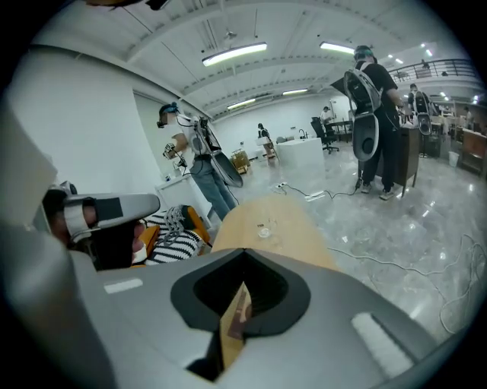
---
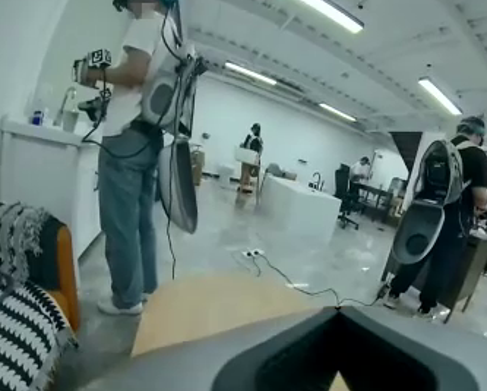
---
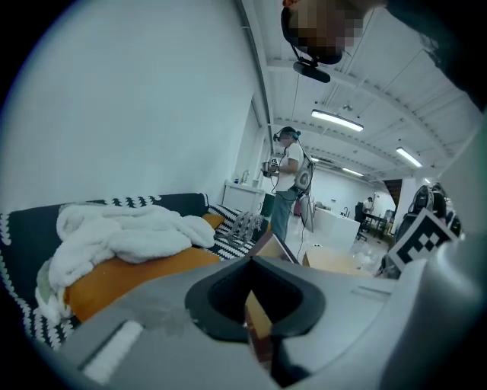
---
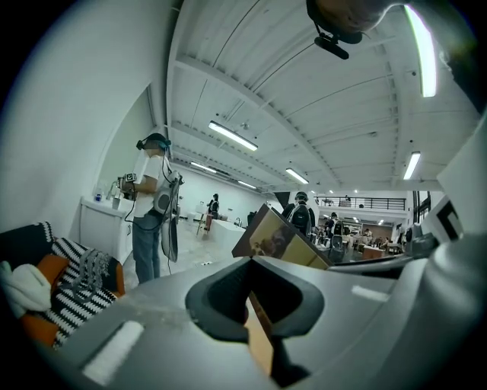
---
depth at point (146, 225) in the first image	93 centimetres
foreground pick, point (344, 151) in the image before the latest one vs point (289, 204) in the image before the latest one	point (289, 204) in the image before the latest one
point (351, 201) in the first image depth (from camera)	102 centimetres
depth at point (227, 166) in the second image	523 centimetres
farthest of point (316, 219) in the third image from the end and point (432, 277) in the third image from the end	point (316, 219) in the third image from the end
